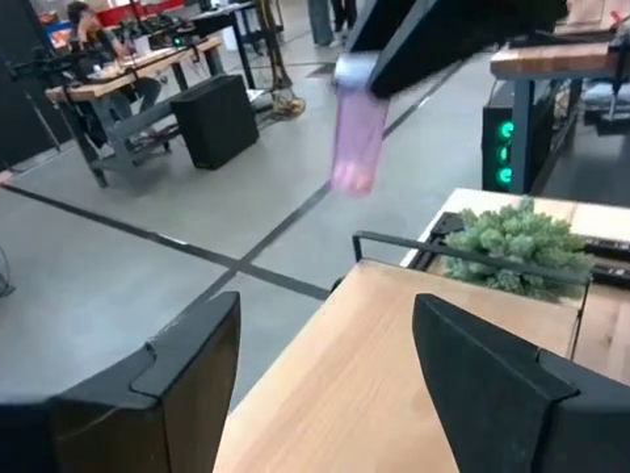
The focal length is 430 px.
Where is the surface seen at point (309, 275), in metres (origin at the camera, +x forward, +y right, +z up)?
(2.029, -0.030, -0.184)

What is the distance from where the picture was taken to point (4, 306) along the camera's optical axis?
91.43 inches

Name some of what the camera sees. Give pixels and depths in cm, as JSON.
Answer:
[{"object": "pink bottle", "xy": [358, 138], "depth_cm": 17.7}]

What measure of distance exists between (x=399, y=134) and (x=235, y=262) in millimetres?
1601

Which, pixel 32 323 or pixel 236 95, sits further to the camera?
pixel 236 95

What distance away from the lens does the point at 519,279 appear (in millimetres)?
441

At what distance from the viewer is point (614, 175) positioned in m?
1.96

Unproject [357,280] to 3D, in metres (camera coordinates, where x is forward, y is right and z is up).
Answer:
(0.422, 0.042, -0.043)

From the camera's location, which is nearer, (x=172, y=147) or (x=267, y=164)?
(x=267, y=164)

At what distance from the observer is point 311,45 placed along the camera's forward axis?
5687 mm

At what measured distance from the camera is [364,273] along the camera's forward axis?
1.403 ft

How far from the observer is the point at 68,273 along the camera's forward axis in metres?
2.48

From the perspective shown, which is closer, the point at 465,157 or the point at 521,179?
the point at 521,179

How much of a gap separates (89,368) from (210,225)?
108.6 cm

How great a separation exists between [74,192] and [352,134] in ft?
13.02

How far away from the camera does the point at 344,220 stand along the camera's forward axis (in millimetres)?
2355

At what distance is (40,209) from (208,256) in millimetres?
1992

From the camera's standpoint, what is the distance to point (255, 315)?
188.1 cm
